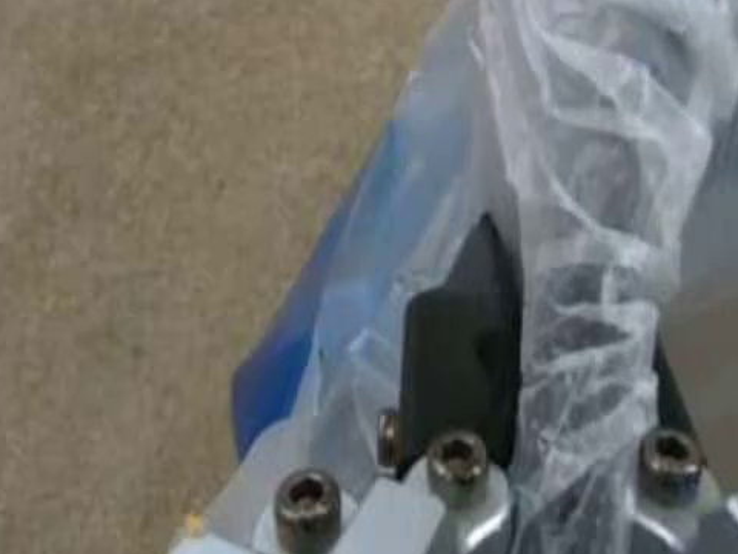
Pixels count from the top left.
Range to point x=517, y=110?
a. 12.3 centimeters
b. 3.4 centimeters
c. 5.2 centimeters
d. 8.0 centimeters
a.
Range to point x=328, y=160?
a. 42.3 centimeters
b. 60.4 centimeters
a.
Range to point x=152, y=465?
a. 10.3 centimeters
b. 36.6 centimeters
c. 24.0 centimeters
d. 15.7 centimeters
b.
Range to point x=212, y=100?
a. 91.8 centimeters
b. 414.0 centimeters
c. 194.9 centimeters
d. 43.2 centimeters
d.
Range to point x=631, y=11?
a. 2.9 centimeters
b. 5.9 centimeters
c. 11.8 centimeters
c.
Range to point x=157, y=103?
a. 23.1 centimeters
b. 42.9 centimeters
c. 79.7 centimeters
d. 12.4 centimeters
b.
